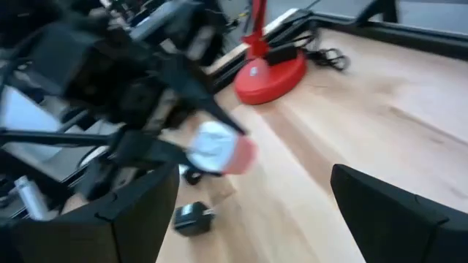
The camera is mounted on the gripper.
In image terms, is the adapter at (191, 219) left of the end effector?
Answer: yes
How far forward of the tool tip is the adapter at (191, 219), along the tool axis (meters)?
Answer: It's 0.139 m.
